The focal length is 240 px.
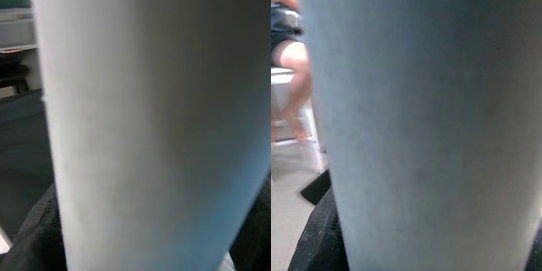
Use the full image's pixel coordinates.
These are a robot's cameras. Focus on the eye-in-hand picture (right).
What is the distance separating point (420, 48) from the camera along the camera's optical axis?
42 mm

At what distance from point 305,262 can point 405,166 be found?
0.111 feet

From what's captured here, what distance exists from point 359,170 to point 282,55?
109.7cm

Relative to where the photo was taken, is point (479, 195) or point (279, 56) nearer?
point (479, 195)

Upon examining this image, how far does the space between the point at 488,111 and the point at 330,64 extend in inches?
1.32

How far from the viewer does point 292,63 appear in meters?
0.95

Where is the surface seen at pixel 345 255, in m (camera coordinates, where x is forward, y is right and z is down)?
(0.062, -0.017, 0.033)

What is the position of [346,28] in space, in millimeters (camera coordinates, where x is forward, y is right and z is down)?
(44, -11, -20)

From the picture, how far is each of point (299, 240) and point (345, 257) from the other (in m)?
0.01

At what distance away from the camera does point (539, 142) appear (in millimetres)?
51

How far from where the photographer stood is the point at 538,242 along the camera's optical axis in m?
0.07

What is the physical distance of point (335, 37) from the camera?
4.5 centimetres

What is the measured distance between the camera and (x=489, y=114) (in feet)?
0.15

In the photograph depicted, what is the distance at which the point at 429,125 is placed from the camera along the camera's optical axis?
1.83 inches

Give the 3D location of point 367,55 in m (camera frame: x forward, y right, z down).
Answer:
(0.045, -0.008, -0.015)

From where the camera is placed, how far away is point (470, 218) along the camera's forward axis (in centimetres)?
5.5

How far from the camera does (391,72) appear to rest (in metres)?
0.04

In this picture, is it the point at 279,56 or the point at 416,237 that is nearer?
the point at 416,237
